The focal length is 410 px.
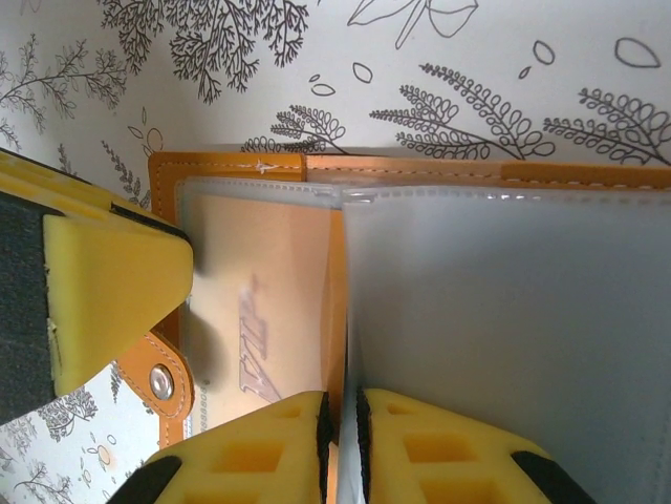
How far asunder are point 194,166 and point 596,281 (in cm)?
9.9

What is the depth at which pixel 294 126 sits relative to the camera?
0.319ft

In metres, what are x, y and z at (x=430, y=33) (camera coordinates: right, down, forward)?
(0.018, -0.042, 0.078)

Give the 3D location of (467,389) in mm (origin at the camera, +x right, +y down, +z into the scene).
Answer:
(24, 26, 77)

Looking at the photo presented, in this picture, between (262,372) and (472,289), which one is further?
(262,372)

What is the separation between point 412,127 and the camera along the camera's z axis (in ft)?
0.272

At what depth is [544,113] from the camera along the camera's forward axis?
0.231ft

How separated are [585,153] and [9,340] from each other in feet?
0.343

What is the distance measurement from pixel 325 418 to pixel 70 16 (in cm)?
15.1

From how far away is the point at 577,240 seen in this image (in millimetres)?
65

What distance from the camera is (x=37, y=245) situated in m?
0.070

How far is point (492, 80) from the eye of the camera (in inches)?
2.90

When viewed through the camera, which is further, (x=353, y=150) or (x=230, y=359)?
(x=230, y=359)

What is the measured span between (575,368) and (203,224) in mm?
93

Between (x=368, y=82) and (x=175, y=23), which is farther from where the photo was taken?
(x=175, y=23)

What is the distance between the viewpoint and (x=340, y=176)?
9.1 cm

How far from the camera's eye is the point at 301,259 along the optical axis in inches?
3.77

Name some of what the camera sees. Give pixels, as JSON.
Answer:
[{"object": "clear sleeve", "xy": [258, 352]}]
